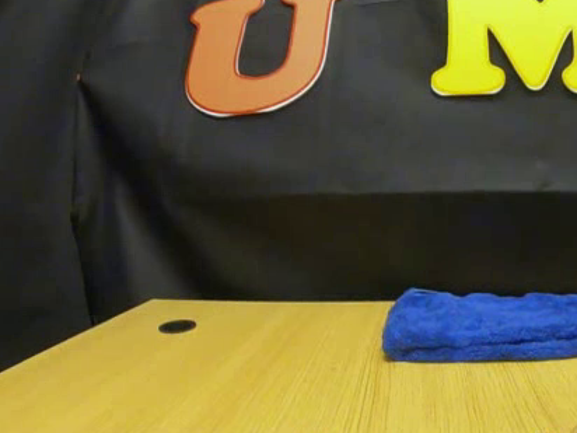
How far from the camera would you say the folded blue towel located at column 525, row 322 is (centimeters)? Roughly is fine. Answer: 37 cm
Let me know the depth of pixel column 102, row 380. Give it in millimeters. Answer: 397 mm
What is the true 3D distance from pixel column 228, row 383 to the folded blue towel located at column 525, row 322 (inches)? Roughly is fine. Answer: 11 in
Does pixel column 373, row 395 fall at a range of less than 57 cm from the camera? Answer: Yes
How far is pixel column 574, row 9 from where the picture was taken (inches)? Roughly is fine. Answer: 19 in
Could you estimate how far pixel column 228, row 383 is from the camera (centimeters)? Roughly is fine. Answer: 38 cm
